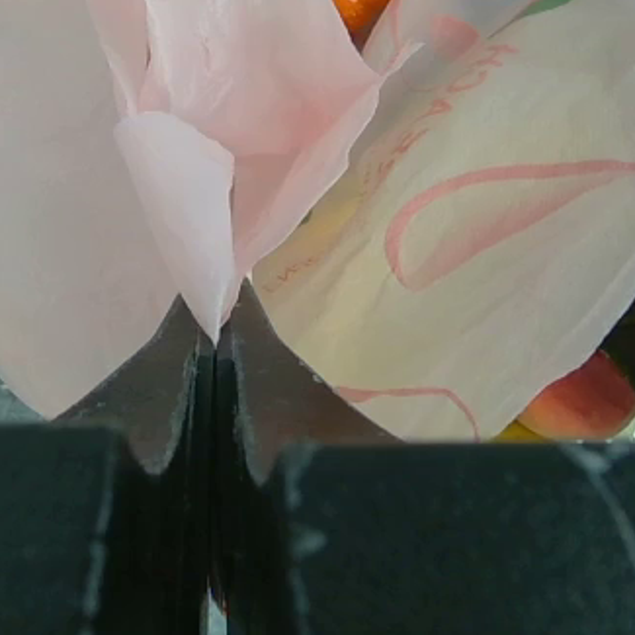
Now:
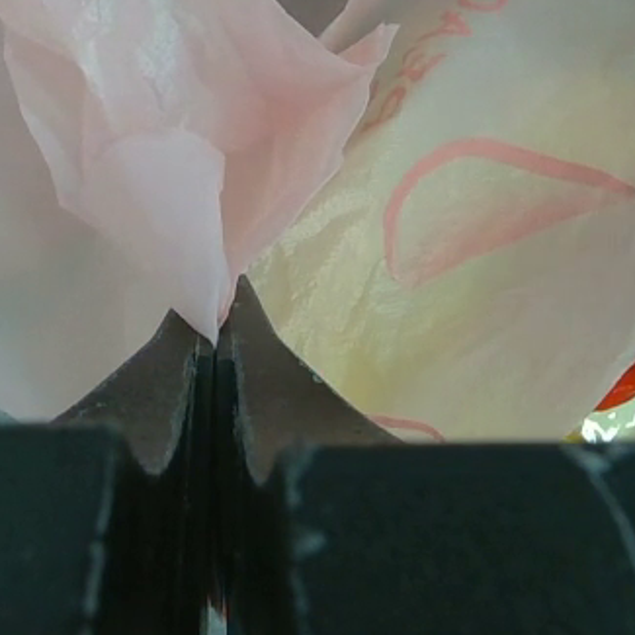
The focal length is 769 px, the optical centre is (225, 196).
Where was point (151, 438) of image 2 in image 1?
on the gripper
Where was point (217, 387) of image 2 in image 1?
on the gripper
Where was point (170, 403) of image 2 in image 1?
on the gripper
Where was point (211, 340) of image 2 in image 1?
on the gripper
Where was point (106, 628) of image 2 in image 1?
on the gripper
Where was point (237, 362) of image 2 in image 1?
on the gripper
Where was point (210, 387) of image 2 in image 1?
on the gripper
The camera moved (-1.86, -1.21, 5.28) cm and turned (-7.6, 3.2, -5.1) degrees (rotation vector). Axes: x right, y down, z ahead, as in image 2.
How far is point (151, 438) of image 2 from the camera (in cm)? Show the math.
Match in image 1: it moves with the camera, so can't triangulate
Depth ~ 7.5 cm
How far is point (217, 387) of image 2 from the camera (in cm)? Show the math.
Match in image 1: it moves with the camera, so can't triangulate
Depth ~ 9.5 cm
